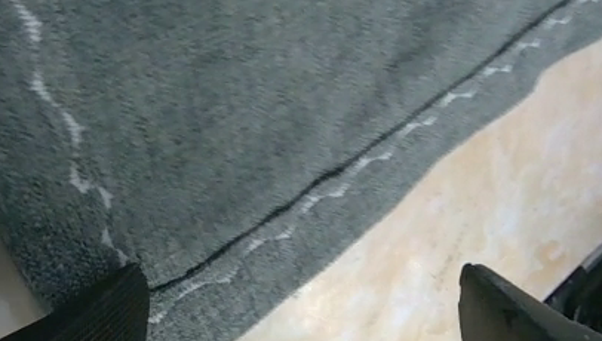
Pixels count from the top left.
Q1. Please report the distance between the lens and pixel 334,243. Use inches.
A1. 7.9 in

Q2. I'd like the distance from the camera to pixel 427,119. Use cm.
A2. 21.5 cm

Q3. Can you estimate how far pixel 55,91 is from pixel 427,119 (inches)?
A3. 5.0 in

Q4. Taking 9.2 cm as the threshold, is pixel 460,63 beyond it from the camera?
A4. yep

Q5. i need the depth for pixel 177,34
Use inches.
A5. 5.5 in

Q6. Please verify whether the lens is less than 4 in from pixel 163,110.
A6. nope

